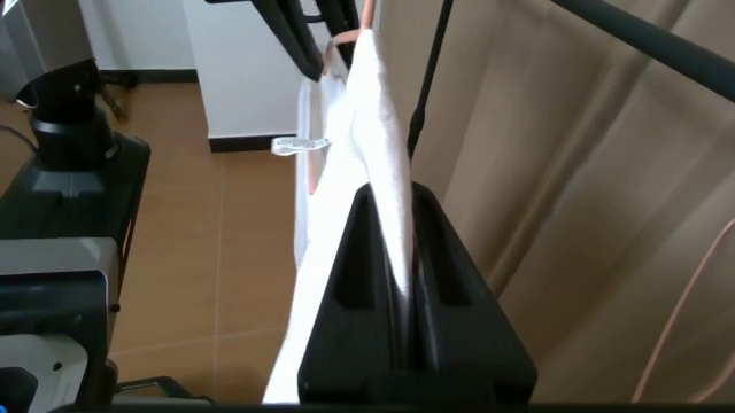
which nearer the point at 134,86 or the point at 644,342: The point at 644,342
which nearer the point at 612,363 or the point at 267,118: The point at 612,363
which nearer the point at 232,266 or the point at 139,126: The point at 232,266
lens-to-point at 207,129 distance: 1.94 m
range the point at 612,363 to the point at 644,342: 0.10 m
